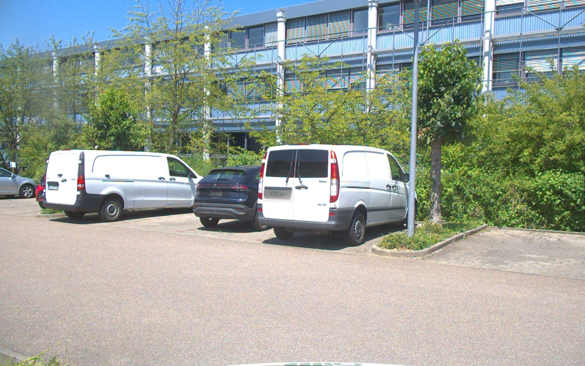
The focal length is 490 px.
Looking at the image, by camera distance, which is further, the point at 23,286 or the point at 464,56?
the point at 464,56

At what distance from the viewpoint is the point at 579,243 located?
32.3 feet

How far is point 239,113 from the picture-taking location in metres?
31.6

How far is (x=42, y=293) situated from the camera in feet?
20.2

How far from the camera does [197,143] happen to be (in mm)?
22714

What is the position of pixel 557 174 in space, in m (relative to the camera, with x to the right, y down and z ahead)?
(6.30, -0.13, 11.93)

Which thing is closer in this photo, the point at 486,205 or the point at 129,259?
the point at 129,259

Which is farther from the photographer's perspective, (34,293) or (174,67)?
(174,67)

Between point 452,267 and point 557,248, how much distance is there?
3079 millimetres

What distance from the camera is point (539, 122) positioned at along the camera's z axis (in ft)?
41.2

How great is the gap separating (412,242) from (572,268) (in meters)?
2.45

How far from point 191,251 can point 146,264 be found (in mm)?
1225

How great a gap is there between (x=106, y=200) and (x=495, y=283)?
10374 millimetres

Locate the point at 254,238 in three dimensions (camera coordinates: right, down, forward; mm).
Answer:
(-911, 1187, 10557)

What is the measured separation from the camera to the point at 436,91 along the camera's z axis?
10166 millimetres

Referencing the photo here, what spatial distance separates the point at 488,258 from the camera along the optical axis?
27.0 ft

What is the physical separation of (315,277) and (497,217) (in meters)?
7.57

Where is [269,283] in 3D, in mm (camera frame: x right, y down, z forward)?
(-381, 1335, 6659)

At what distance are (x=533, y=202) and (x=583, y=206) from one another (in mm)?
1100

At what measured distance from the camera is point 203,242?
10.0m

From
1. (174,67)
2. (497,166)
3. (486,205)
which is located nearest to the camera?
(486,205)

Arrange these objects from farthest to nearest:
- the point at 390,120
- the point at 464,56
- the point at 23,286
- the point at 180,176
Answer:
the point at 390,120 > the point at 180,176 > the point at 464,56 > the point at 23,286

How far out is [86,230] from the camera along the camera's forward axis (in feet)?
38.8
